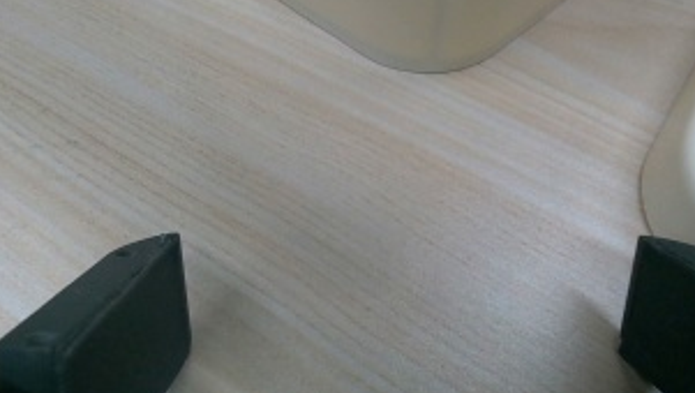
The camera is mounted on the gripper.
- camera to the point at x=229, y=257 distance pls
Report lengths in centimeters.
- About 10.8 centimeters.
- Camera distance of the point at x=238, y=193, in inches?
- About 4.6 inches.
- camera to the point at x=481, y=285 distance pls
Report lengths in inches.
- About 4.1 inches.
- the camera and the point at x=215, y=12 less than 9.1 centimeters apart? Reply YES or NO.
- NO.
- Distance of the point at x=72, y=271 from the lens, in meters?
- About 0.107 meters.
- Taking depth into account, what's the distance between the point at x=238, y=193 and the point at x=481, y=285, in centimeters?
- About 5.8 centimeters.
